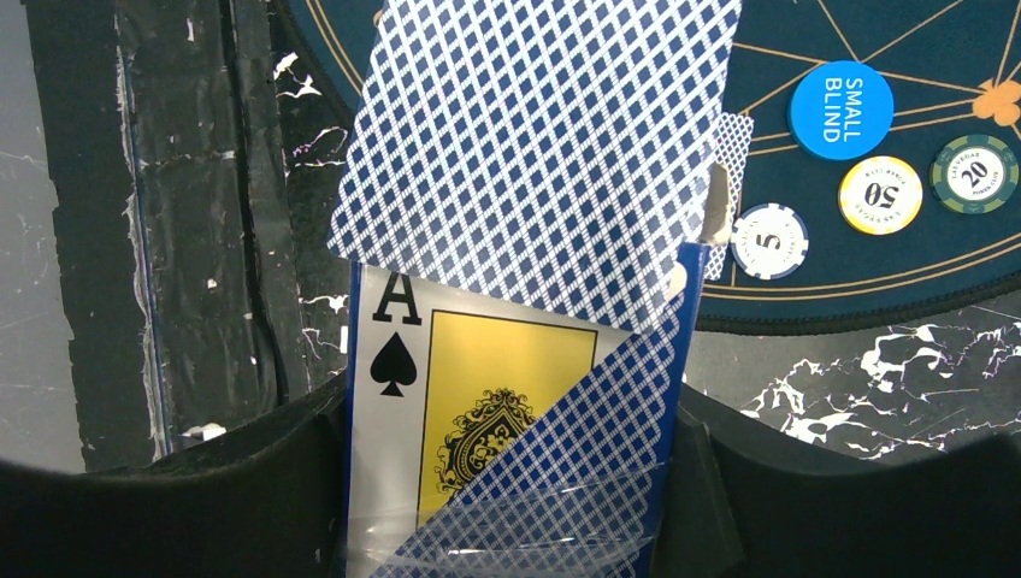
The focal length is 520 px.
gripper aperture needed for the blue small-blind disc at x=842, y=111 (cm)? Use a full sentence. The true width of the blue small-blind disc at x=842, y=111 is 5.1 centimetres.
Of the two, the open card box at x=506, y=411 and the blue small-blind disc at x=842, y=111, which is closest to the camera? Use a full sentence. Checking the open card box at x=506, y=411 against the blue small-blind disc at x=842, y=111, the one with less depth is the open card box.
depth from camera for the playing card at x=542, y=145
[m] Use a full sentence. The range from the camera to the playing card at x=542, y=145 is 0.092 metres.
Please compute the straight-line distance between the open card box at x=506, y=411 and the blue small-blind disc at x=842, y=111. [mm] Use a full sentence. The real-world distance between the open card box at x=506, y=411 and the blue small-blind disc at x=842, y=111 is approximately 263 millimetres.
